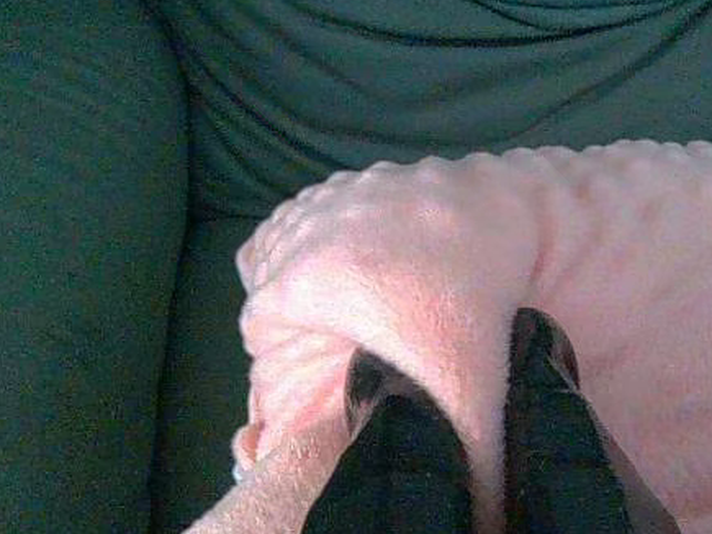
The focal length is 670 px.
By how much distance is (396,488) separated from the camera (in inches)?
2.45

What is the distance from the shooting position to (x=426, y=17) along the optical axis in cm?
46.0

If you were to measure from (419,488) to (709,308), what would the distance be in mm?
79

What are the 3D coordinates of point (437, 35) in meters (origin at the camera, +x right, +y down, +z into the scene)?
(0.057, -0.158, 0.463)

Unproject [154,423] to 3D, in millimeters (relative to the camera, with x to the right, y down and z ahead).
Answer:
(-104, 82, 351)

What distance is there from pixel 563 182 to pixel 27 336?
0.234 meters

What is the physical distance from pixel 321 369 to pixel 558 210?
5.6cm

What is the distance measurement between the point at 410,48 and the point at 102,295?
0.261 m

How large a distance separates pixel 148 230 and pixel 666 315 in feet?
1.093

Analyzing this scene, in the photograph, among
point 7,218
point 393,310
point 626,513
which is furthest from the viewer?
point 7,218

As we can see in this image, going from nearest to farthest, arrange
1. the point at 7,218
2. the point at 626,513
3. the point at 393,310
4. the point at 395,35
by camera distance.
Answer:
the point at 626,513 < the point at 393,310 < the point at 7,218 < the point at 395,35

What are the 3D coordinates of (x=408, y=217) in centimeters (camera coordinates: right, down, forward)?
(0.9, -0.8, 11.1)

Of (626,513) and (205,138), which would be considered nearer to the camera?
(626,513)

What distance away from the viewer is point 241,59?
18.35 inches

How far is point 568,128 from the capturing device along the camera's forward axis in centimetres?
49.8

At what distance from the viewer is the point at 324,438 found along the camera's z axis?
94mm

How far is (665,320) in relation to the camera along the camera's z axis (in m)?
0.113

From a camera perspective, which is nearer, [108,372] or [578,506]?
[578,506]

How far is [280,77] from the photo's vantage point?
465mm

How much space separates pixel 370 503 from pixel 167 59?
1.534ft

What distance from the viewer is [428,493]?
6.2cm

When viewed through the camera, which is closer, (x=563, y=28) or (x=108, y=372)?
(x=108, y=372)

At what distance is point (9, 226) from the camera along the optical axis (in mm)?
309
